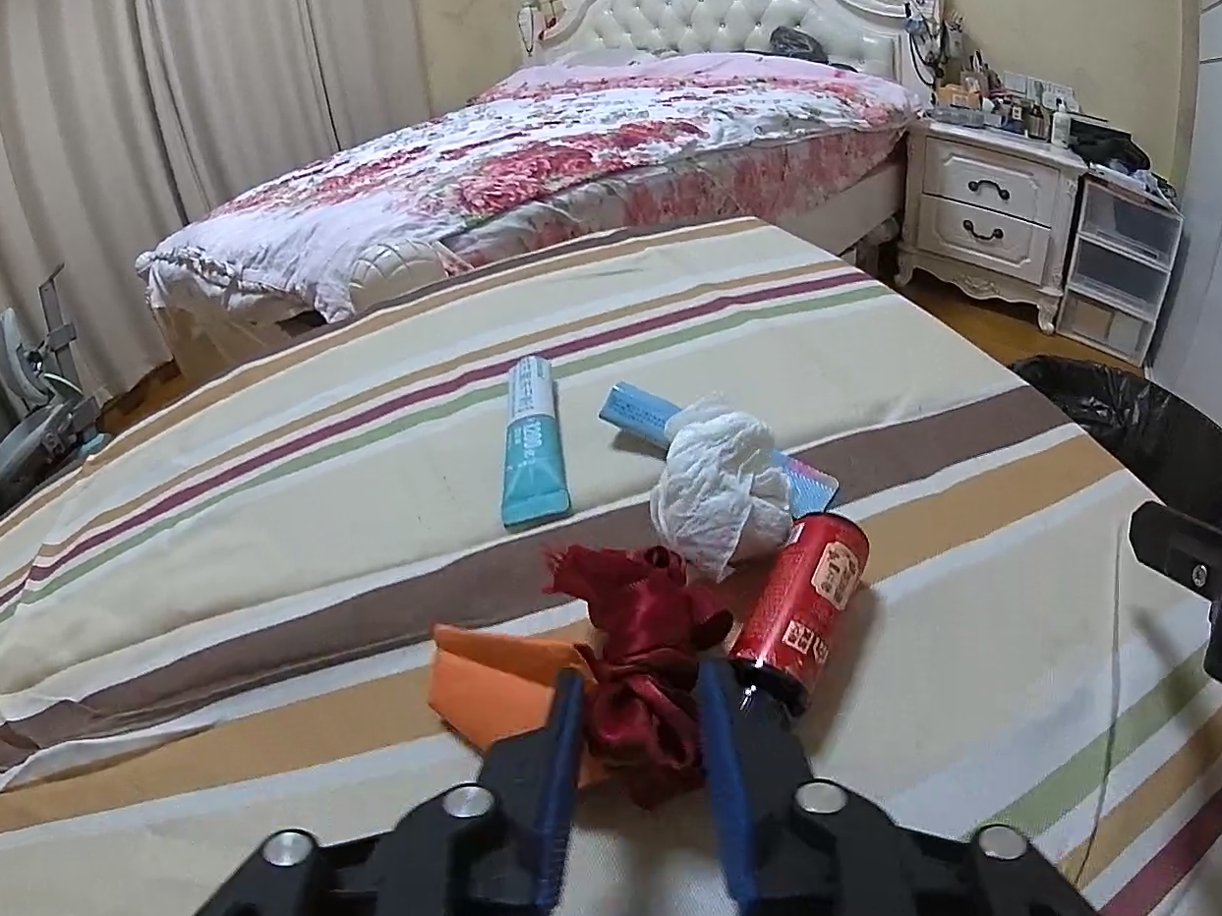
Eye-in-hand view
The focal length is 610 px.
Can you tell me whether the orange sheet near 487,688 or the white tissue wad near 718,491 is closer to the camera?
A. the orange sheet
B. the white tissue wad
A.
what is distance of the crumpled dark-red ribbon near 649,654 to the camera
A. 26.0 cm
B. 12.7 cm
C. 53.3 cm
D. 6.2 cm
B.
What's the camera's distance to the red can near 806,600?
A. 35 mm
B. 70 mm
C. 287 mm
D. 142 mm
D.
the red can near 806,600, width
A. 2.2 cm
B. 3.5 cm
A.
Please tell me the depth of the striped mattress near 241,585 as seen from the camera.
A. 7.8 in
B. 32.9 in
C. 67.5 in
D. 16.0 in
A.
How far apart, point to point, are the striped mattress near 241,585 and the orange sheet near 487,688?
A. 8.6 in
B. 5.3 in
B.
